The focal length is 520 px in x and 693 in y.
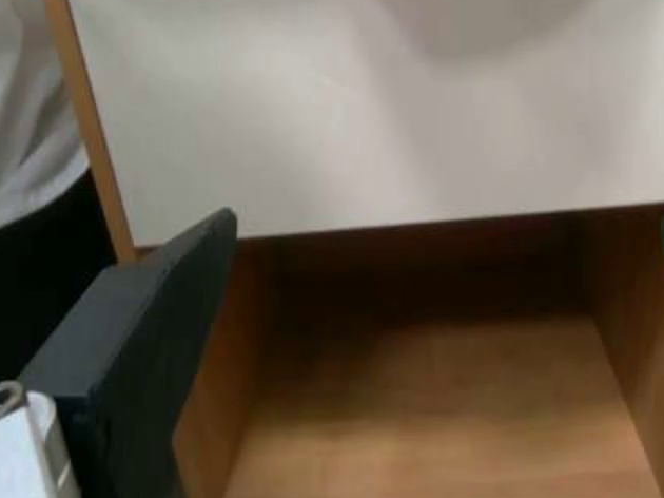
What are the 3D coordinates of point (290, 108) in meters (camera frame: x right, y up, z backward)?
(-0.022, 0.059, -0.293)

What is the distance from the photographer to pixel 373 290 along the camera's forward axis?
2.209ft

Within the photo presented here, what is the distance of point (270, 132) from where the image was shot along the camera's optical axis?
0.988 feet

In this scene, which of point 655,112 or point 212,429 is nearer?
point 655,112

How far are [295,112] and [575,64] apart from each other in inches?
6.07

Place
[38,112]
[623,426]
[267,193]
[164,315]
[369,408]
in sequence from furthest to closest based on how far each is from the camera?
[369,408] → [623,426] → [38,112] → [267,193] → [164,315]

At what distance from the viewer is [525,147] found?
0.282m

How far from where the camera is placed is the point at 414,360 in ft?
1.891

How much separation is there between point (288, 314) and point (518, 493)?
0.325 metres

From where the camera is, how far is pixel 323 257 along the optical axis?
0.704 m

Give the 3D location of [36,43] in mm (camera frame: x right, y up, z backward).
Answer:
(-201, 106, -378)

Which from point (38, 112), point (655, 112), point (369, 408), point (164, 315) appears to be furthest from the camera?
point (369, 408)

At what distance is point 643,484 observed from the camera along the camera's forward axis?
0.412 m

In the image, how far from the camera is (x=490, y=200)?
0.299 meters

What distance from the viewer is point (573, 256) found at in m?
0.626

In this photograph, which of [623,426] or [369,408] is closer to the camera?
[623,426]

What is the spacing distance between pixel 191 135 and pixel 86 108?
0.197ft

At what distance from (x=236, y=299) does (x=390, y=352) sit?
17.7cm

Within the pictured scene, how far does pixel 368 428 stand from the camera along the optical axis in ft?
1.739

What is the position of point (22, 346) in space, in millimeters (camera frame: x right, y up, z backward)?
(-224, -53, -413)

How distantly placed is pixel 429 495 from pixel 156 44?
35.7 cm

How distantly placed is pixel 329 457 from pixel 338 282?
0.215m

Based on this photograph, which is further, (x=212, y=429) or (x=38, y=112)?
(x=212, y=429)
